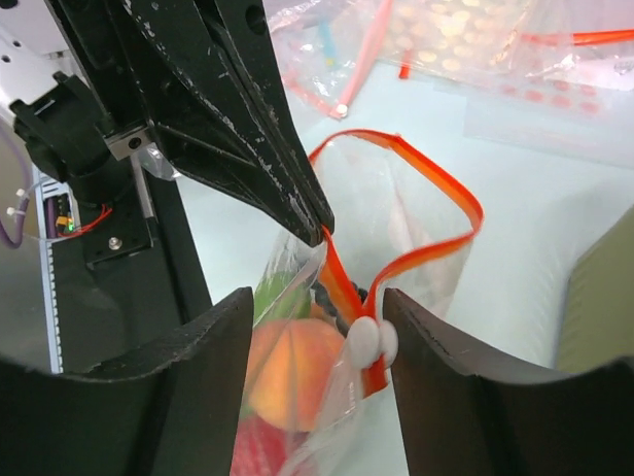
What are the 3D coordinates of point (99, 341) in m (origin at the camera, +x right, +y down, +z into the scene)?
(-0.223, 0.106, 0.408)

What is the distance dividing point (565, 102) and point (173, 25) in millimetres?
640

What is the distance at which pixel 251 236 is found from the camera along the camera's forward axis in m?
0.481

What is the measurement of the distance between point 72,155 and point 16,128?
50 mm

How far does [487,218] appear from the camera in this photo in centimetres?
49.8

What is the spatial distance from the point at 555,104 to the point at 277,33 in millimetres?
439

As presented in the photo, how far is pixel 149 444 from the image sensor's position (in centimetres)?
6.9

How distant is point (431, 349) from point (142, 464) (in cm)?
6.2

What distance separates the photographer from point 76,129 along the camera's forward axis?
38.8cm

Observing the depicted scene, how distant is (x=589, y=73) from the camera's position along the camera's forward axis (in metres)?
0.611

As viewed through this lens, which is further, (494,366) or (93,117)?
(93,117)

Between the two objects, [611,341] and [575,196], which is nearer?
[611,341]

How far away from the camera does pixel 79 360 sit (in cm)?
39.8

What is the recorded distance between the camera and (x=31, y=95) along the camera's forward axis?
368 millimetres

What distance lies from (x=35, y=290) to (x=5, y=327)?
0.148ft

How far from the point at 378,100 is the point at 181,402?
1.900 feet

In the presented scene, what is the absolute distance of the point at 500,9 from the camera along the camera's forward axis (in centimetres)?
65.9

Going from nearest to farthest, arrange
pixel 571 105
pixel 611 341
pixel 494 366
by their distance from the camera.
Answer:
pixel 494 366, pixel 611 341, pixel 571 105

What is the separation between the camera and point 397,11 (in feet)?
2.187

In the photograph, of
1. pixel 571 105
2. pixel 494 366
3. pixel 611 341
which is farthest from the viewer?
pixel 571 105

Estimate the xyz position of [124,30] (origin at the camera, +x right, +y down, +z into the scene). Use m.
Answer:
(-0.070, -0.076, 0.147)

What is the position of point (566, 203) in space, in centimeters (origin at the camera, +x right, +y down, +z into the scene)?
(32.2, -4.4, 51.3)
